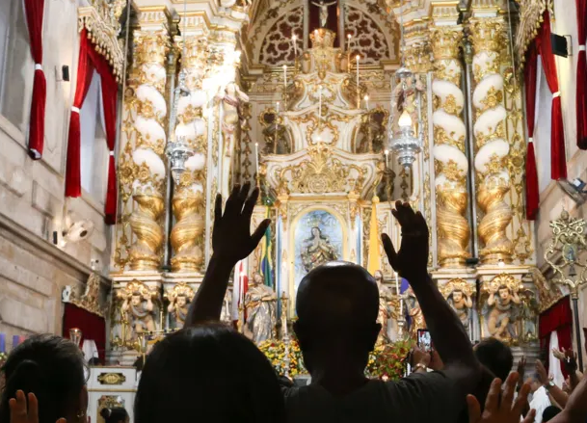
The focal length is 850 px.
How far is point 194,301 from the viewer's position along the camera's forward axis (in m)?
2.17

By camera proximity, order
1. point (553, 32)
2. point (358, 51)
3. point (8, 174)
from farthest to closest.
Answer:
point (358, 51) > point (553, 32) > point (8, 174)

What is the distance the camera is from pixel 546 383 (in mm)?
3487

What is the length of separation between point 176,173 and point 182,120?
1766 millimetres

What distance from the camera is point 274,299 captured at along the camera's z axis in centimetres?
1463

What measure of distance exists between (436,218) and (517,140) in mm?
1903

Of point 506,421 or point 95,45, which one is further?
point 95,45

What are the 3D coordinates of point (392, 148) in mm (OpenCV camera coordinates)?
(1486, -935, 12764)

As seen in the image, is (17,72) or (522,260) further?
(522,260)

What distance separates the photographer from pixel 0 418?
2076 mm

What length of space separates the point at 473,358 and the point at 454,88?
531 inches

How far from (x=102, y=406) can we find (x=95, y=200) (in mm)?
4996

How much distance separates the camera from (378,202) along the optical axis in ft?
52.5

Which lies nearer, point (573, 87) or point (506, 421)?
point (506, 421)

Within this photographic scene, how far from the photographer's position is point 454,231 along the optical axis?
14.4m

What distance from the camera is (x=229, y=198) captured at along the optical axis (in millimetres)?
2321

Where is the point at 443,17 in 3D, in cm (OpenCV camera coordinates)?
(270, -347, 1538)

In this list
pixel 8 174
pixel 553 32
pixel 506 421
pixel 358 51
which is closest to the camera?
pixel 506 421

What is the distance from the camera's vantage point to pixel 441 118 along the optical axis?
49.0ft

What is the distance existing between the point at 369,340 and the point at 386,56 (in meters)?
17.4

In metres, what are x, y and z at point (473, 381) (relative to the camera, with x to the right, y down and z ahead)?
(0.42, 0.40, 1.98)

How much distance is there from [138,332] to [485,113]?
22.7ft

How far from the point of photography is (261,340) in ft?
45.8
